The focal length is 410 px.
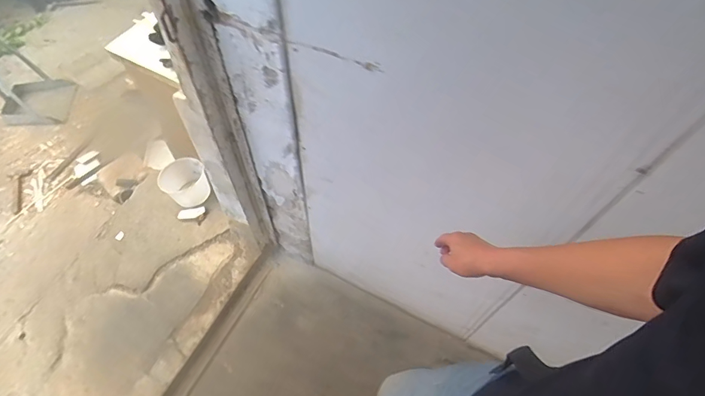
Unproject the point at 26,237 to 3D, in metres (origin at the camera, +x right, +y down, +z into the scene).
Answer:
(-1.428, 0.174, 1.806)

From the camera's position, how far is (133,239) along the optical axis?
64.06 inches

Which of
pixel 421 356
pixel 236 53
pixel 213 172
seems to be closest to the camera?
pixel 236 53

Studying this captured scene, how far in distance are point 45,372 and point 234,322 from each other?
0.635 metres

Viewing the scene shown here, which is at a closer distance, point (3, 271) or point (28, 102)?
point (3, 271)

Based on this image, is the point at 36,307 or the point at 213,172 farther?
the point at 36,307

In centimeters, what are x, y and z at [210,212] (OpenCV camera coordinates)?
(-58.0, 5.7, 168.2)

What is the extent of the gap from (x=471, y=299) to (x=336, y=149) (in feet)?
1.944

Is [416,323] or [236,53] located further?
[416,323]

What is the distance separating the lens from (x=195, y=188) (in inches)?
65.54

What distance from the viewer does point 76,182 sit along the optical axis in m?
2.018

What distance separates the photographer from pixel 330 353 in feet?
4.594

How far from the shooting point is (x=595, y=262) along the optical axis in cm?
46.8

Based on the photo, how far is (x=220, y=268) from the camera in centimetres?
153.5

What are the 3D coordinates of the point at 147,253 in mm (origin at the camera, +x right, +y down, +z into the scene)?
(-786, 212, 1583)

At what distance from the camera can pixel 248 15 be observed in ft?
2.220

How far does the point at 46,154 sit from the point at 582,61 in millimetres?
2447

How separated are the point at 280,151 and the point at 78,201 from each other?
1384mm

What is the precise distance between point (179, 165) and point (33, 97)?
45.74 inches

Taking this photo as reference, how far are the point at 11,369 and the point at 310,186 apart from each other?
1.250 metres

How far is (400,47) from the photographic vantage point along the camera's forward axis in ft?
1.978

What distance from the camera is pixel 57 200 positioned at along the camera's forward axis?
1.920 m

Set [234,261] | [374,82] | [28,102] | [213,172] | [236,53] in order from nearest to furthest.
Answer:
[374,82] < [236,53] < [213,172] < [234,261] < [28,102]
